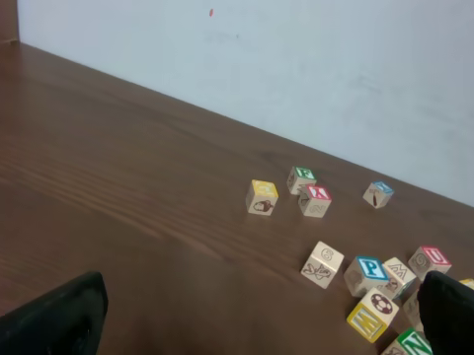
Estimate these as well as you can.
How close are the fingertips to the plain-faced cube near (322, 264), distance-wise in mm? 234 millimetres.
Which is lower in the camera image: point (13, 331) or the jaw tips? Point (13, 331) is lower in the camera image.
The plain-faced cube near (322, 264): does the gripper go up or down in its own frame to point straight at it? The gripper should go down.
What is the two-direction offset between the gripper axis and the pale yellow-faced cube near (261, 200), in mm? 1 millimetre right, 122 millimetres down.
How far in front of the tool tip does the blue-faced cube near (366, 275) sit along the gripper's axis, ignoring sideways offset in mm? 174 millimetres.
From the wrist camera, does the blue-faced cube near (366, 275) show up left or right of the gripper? Right.
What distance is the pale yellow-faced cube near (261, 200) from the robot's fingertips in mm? 290 millimetres.
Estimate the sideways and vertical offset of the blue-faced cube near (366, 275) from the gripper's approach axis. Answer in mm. Shift 107 millimetres right and 157 millimetres down.
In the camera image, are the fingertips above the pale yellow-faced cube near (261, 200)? No.
